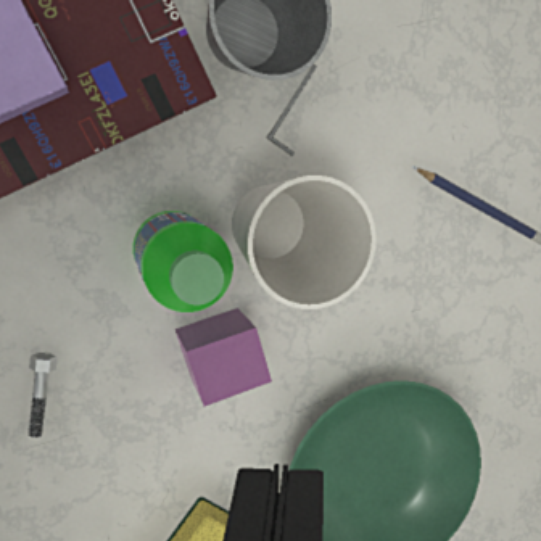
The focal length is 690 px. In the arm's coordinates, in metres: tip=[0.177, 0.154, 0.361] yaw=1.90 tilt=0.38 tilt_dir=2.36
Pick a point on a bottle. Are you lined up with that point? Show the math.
Bottle: pixel (182, 261)
Spot straight below the gripper: (154, 274)
Error right in the image ≈ 0.013 m
Error up in the image ≈ 0.011 m
Image right, in the arm's axes = (cos(yaw), sin(yaw)) = (cos(1.90), sin(1.90)) = (-0.323, 0.946)
Image up, in the arm's axes = (-sin(yaw), cos(yaw)) = (-0.946, -0.323)
Move = error right * image right + error up * image up = 0.013 * (-0.323, 0.946) + 0.011 * (-0.946, -0.323) = (-0.015, 0.009) m
Goal = tip + move = (0.177, 0.154) + (-0.015, 0.009) = (0.162, 0.163) m
Distance to move = sqrt((-0.015)^2 + 0.009^2) = 0.017 m
Lined up (within 0.02 m)? 0.017 < 0.02, so yes
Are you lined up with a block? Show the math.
Block: pixel (223, 356)
Spot straight below the gripper: (154, 274)
Error right in the image ≈ 0.047 m
Error up in the image ≈ -0.066 m
Image right, in the arm's axes = (cos(yaw), sin(yaw)) = (cos(1.90), sin(1.90)) = (-0.323, 0.946)
Image up, in the arm's axes = (-sin(yaw), cos(yaw)) = (-0.946, -0.323)
Move = error right * image right + error up * image up = 0.047 * (-0.323, 0.946) + (-0.066) * (-0.946, -0.323) = (0.047, 0.066) m
Goal = tip + move = (0.177, 0.154) + (0.047, 0.066) = (0.224, 0.220) m
Distance to move = sqrt(0.047^2 + 0.066^2) = 0.081 m
Lined up (within 0.02 m)? 0.081 >= 0.02, so no
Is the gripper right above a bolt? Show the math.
Bolt: pixel (39, 390)
Spot straight below the gripper: (154, 274)
Error right in the image ≈ -0.075 m
Error up in the image ≈ -0.095 m
Image right, in the arm's axes = (cos(yaw), sin(yaw)) = (cos(1.90), sin(1.90)) = (-0.323, 0.946)
Image up, in the arm's axes = (-sin(yaw), cos(yaw)) = (-0.946, -0.323)
Move = error right * image right + error up * image up = -0.075 * (-0.323, 0.946) + (-0.095) * (-0.946, -0.323) = (0.114, -0.040) m
Goal = tip + move = (0.177, 0.154) + (0.114, -0.040) = (0.291, 0.114) m
Distance to move = sqrt(0.114^2 + (-0.040)^2) = 0.121 m
Lined up (within 0.02 m)? 0.121 >= 0.02, so no
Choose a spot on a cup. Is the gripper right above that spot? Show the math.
Cup: pixel (306, 239)
Spot straight below the gripper: (154, 274)
Error right in the image ≈ 0.122 m
Error up in the image ≈ 0.007 m
Image right, in the arm's axes = (cos(yaw), sin(yaw)) = (cos(1.90), sin(1.90)) = (-0.323, 0.946)
Image up, in the arm's axes = (-sin(yaw), cos(yaw)) = (-0.946, -0.323)
Move = error right * image right + error up * image up = 0.122 * (-0.323, 0.946) + 0.007 * (-0.946, -0.323) = (-0.046, 0.113) m
Goal = tip + move = (0.177, 0.154) + (-0.046, 0.113) = (0.131, 0.267) m
Distance to move = sqrt((-0.046)^2 + 0.113^2) = 0.122 m
Lined up (within 0.02 m)? 0.122 >= 0.02, so no
